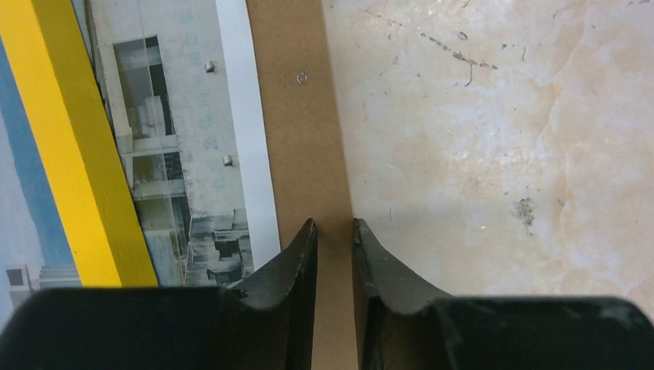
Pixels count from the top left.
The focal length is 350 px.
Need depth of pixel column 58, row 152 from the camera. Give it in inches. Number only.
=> 6.0
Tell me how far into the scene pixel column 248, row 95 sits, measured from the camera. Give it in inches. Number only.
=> 6.0
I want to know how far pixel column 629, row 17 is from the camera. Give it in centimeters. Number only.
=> 12.3
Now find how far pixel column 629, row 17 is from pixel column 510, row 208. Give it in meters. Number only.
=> 0.081
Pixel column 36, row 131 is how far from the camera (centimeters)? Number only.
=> 15.2
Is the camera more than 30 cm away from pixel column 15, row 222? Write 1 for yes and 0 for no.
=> 0
